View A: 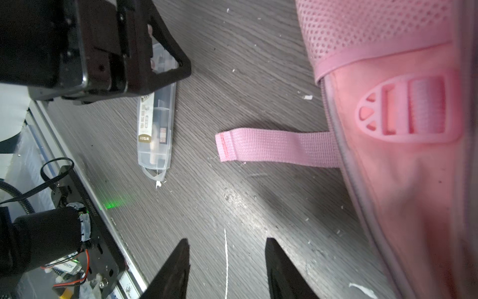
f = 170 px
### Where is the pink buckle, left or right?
Right.

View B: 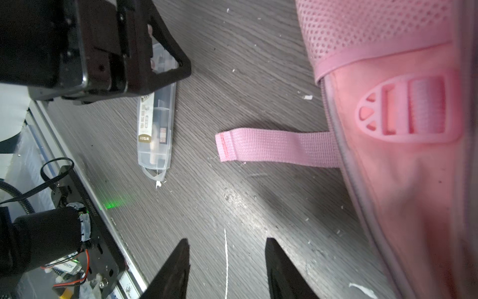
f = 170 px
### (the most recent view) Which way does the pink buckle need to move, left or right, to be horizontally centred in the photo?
Left.

